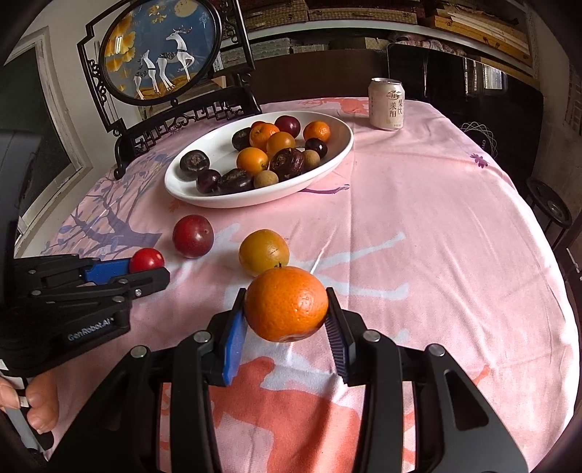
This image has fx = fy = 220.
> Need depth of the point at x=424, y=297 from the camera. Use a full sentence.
The distance from the camera to the point at x=424, y=297 is 0.13 meters.
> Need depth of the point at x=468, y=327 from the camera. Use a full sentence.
The distance from the camera to the point at x=468, y=327 is 0.11 meters.
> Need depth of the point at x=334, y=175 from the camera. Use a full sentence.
The distance from the camera to the point at x=334, y=175 is 0.25 meters.
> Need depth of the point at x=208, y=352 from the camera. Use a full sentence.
The distance from the camera to the point at x=208, y=352 is 0.07 meters.
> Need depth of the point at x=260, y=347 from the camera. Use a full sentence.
The distance from the camera to the point at x=260, y=347 is 0.13 meters.
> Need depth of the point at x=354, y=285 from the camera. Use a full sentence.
The distance from the camera to the point at x=354, y=285 is 0.15 meters.
